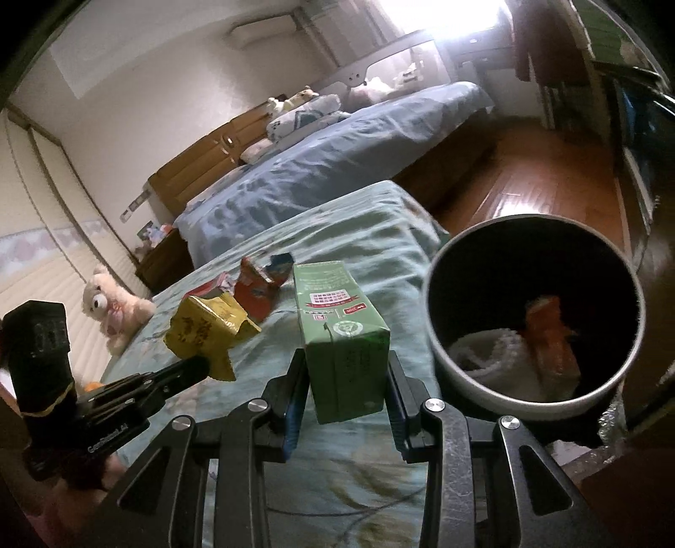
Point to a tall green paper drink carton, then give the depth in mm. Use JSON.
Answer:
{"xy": [342, 337], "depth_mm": 90}

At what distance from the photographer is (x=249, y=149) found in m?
2.15

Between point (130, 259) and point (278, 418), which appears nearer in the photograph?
point (278, 418)

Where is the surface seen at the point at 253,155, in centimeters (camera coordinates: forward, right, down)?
(212.4, -84.1, -126.5)

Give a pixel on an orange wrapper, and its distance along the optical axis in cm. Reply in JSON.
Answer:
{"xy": [553, 333], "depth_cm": 17.4}

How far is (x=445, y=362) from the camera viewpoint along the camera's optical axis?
0.15m

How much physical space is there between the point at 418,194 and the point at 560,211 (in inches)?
24.83

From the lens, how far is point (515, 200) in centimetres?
93.9

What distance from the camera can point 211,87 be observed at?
1.82 meters

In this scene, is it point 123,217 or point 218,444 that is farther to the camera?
point 123,217

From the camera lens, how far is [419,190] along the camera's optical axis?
957 mm

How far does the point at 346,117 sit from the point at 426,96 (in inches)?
31.27

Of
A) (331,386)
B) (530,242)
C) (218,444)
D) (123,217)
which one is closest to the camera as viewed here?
(218,444)

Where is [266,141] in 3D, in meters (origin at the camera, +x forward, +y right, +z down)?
(2.224, -0.757, -1.489)

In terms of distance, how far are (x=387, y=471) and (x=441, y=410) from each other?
2.67 inches

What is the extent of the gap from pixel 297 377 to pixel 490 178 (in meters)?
1.47

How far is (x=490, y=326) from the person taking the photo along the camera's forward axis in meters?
0.26

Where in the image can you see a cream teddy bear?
(112, 310)

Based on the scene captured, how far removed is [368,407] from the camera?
0.338ft

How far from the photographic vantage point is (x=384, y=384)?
99 millimetres
